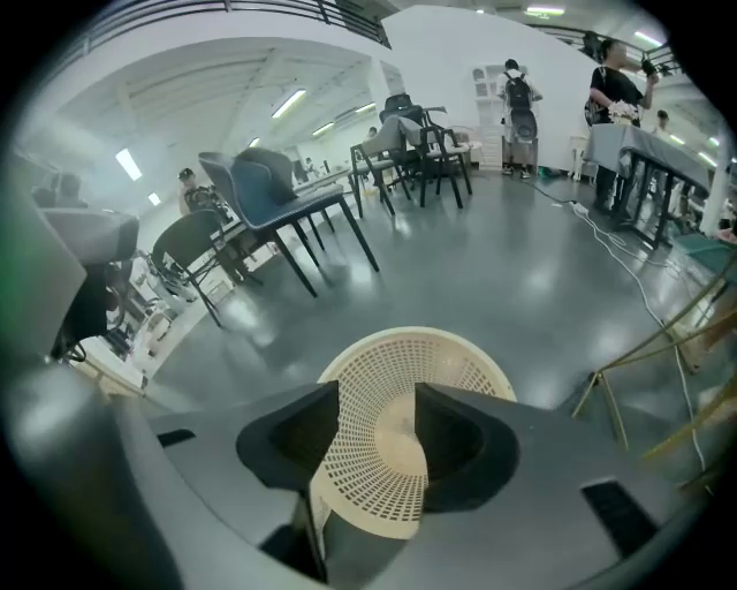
The blue-seated chair at (278,182) from the spot at (423,198), distance? Answer in m. No need to be exact. Leave out the unit. Answer: 1.15
How far is the blue-seated chair at (278,182) from me, looking through this camera? Answer in m. No need to be exact. Leave out the unit. Answer: 0.83
Give me the depth of the spot at (489,178). Answer in m. No need to be exact. Leave out the unit. Answer: 1.88
Would you say the spot at (432,187) or the spot at (328,303) is farther from the camera? Answer: spot at (432,187)
